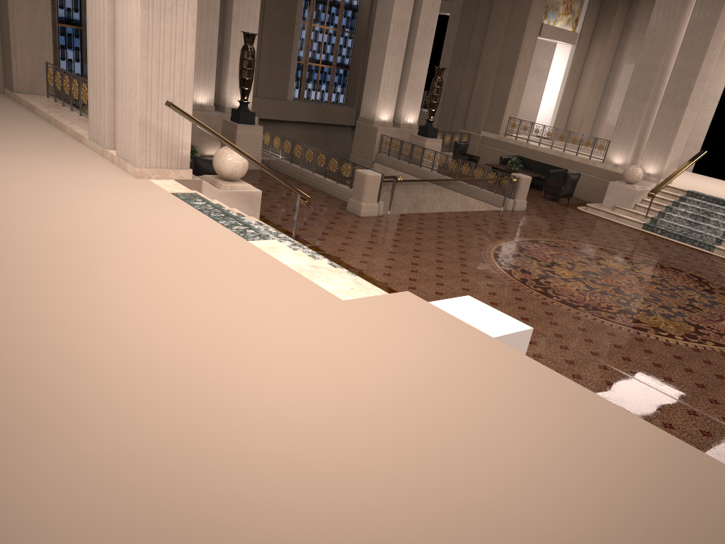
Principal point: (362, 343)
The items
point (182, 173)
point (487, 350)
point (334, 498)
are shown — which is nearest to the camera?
point (334, 498)

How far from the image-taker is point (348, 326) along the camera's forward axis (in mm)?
4751

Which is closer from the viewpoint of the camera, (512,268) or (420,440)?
(420,440)

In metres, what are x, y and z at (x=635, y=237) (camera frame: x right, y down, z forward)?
(6.37, -2.47, 14.57)

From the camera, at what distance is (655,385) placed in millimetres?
7119

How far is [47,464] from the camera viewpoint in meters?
2.81

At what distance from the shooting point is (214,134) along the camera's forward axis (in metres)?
7.47

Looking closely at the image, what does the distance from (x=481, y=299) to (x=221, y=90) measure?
31.8 feet

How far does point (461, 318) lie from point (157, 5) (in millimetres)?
5037

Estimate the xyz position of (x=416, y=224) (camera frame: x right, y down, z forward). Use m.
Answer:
(1.06, -2.33, 12.17)

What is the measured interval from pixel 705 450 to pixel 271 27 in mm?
20916

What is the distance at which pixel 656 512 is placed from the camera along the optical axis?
3.26 m

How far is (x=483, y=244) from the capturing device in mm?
11596

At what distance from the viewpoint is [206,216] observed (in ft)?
22.3

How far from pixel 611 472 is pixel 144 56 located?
22.2 ft

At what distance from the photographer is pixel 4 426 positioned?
300 cm

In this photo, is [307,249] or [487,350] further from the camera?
[307,249]

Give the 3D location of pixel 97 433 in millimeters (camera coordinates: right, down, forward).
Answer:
(-1307, 441, 3074)

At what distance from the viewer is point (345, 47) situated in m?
24.7

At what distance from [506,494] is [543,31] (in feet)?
70.1

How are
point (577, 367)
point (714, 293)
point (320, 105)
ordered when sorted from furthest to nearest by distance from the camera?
point (320, 105), point (714, 293), point (577, 367)

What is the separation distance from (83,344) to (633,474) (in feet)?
11.0

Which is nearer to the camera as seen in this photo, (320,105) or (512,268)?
(512,268)
